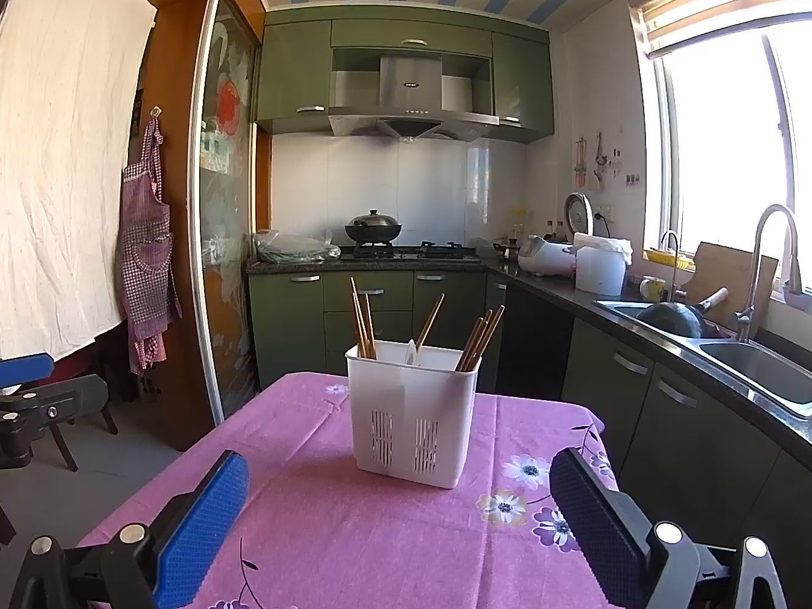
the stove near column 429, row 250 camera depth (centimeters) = 209.2
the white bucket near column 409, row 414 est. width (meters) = 0.137
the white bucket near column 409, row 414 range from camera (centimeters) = 40.1
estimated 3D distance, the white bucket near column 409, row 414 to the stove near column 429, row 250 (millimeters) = 1825
